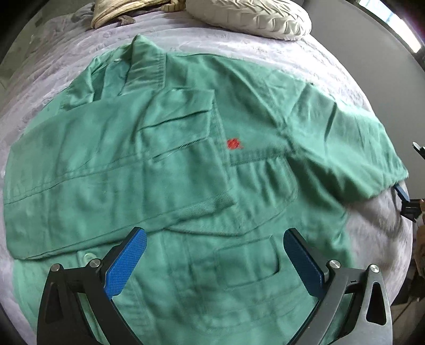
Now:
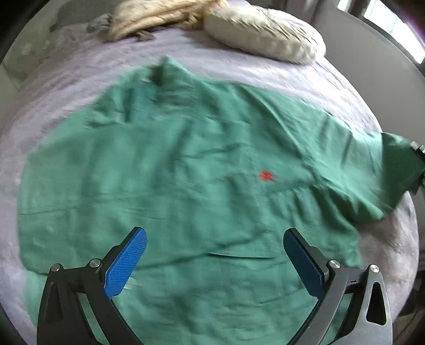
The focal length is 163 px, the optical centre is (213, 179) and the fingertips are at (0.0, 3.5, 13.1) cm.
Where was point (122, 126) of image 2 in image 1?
[90, 104]
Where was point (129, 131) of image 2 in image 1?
[97, 108]
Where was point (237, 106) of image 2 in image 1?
[205, 76]
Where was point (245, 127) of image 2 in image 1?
[210, 94]
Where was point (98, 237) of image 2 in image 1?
[66, 215]
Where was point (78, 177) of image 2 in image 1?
[51, 159]
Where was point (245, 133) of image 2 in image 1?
[210, 99]
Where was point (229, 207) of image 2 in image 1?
[188, 177]
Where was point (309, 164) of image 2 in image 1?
[285, 133]
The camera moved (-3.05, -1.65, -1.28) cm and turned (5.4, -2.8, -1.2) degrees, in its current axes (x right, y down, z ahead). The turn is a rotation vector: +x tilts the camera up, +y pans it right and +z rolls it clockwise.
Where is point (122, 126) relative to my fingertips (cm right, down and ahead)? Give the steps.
Same point in image 1: (90, 104)
Lens distortion: too large to triangulate
Estimated depth ≈ 18.1 cm
Right of the camera ≈ -12.0 cm
Down from the camera ≈ -6.9 cm
Offset = (right, down, depth) − fingertips = (-12.0, -6.9, 18.1) − (0.0, 3.5, 13.1) = (-12.0, -10.4, 5.0) cm
Would closing now pinch that exact spot? no
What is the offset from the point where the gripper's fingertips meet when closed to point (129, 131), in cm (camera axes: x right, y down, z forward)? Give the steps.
Same point in image 1: (97, 108)
Lens distortion: too large to triangulate
Estimated depth ≈ 18.1 cm
Right of the camera ≈ -10.7 cm
Down from the camera ≈ -6.1 cm
Offset = (right, down, depth) − fingertips = (-10.7, -6.1, 18.1) − (0.0, 3.5, 13.1) = (-10.7, -9.6, 5.0) cm
Would closing now pinch that exact spot? no
